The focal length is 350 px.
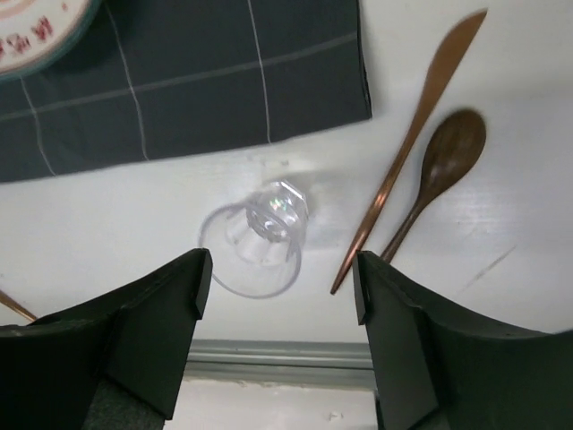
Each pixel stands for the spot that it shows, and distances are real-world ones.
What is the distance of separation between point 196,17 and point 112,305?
204 millimetres

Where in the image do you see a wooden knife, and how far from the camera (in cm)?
[412, 134], 22.6 cm

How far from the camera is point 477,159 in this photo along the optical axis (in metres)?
0.218

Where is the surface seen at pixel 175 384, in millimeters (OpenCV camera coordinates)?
(-38, 55, 112)

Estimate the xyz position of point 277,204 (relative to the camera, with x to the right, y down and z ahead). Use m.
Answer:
(-0.013, -0.006, 0.269)

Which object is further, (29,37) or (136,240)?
(136,240)

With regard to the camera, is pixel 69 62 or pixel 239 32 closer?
pixel 239 32

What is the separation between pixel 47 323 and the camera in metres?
0.071

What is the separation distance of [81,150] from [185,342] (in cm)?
22.7

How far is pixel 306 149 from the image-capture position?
0.247 metres

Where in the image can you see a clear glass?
(260, 237)

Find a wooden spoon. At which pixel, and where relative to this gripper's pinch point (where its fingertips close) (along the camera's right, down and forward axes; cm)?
(443,166), offset (10.0, -4.8, 7.2)

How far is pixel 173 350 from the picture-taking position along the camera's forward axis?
0.362ft

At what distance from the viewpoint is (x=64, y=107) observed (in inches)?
10.63

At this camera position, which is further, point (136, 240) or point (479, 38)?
point (136, 240)

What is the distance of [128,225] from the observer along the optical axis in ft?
1.014

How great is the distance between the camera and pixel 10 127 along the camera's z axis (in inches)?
11.41

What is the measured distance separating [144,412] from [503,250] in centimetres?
24.2

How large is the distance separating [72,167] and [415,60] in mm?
273

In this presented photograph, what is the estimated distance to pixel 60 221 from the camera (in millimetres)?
325
